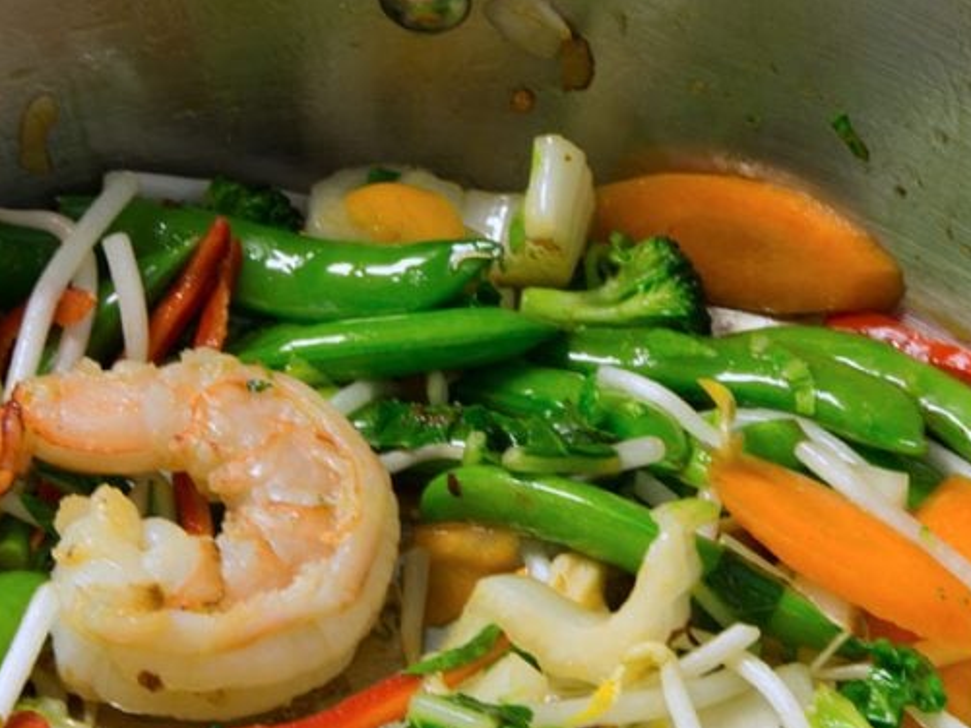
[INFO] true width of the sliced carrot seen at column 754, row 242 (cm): 2.4
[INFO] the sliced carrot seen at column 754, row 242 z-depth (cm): 60.2
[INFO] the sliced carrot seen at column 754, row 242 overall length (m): 0.061
